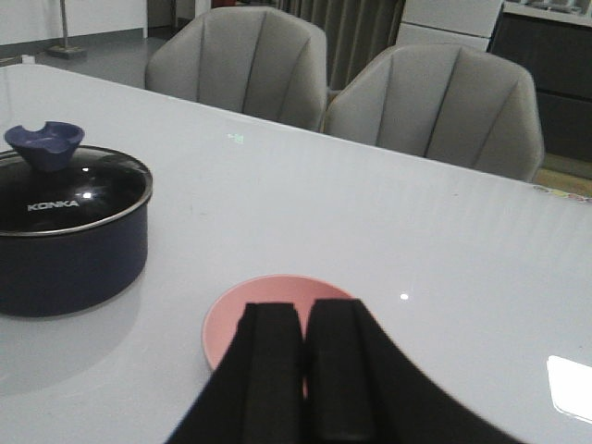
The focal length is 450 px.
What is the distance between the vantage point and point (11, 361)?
1.149 feet

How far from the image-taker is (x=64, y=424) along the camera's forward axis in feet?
1.022

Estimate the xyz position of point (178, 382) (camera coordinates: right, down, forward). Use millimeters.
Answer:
(-94, 131, 353)

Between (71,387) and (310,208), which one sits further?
(310,208)

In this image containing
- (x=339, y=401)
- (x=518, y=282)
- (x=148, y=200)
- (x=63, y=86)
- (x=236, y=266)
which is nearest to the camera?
(x=339, y=401)

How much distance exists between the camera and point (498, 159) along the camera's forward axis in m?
0.989

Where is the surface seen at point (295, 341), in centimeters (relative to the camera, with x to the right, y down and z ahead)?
(-0.1, 2.7, 9.4)

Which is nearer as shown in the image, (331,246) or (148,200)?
(148,200)

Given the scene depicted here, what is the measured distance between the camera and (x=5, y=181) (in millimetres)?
398

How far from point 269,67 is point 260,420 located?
117.3 cm

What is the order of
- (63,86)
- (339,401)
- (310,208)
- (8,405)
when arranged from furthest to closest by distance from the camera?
(63,86) > (310,208) > (8,405) > (339,401)

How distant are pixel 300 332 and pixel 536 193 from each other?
2.535 ft

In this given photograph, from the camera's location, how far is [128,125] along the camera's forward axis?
80.7 cm

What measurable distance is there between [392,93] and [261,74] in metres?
0.347

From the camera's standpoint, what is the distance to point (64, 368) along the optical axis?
0.352m

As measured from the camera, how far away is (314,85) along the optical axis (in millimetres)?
1074

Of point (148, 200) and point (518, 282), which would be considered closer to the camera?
point (148, 200)

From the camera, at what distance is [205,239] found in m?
0.528

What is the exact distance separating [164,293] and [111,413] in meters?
0.132

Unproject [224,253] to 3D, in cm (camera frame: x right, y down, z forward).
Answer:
(-8.4, 4.7, 50.8)

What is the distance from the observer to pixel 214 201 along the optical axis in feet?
1.999

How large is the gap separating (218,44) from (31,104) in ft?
1.668

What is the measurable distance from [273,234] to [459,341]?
0.792ft
